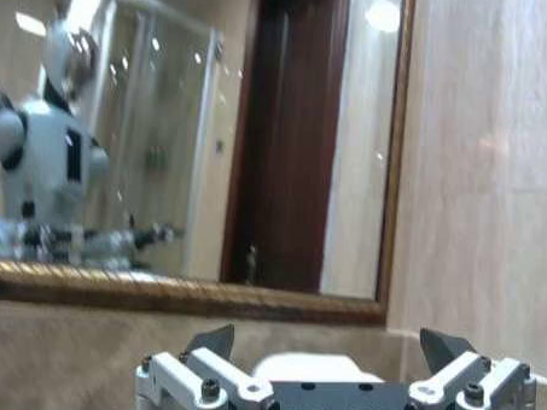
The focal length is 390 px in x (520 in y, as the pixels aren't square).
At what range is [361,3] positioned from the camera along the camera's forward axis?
1.359m

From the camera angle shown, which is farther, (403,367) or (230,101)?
(230,101)

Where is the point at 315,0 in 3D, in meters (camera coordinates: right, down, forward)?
(0.173, -0.630, 1.619)

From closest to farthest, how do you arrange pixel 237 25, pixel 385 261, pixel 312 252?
pixel 385 261
pixel 312 252
pixel 237 25

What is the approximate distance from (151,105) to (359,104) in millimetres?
1283

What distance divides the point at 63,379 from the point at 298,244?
92.7 cm

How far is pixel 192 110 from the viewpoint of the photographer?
7.439 ft

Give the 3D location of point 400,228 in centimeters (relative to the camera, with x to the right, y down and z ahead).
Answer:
(33.0, 4.6, 100.9)

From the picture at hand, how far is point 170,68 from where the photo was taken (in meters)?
2.173

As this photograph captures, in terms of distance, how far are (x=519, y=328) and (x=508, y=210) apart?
7.46 inches

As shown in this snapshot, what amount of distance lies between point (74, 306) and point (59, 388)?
0.296ft

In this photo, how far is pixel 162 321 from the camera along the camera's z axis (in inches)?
27.10

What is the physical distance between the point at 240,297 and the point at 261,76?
3.933ft

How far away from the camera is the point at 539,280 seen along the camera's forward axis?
29.20 inches

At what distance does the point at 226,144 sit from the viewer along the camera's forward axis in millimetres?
1951

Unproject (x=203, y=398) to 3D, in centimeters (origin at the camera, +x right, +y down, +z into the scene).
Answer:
(-2.3, 4.8, 13.2)

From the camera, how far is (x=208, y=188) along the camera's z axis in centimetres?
202.1

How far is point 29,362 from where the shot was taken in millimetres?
593

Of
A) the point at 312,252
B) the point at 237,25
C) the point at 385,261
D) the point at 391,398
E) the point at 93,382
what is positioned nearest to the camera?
the point at 391,398

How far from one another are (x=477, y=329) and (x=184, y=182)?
1.743 meters

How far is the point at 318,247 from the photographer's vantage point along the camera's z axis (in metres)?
1.330

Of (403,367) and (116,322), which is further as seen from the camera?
(403,367)

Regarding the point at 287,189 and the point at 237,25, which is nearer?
the point at 287,189
